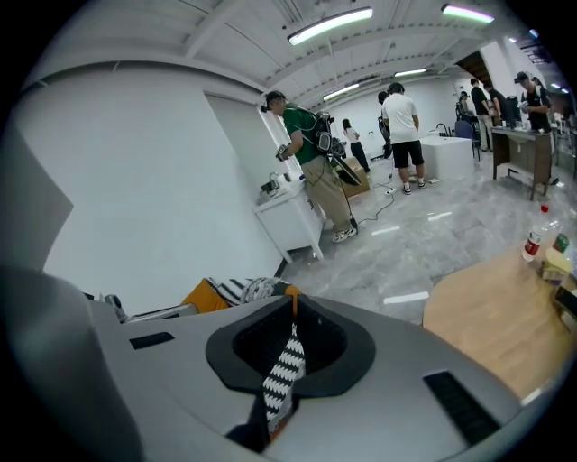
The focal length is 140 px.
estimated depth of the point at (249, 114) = 6.4 feet
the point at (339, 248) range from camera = 4.8 feet
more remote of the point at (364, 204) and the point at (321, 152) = the point at (364, 204)
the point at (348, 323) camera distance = 0.2 feet
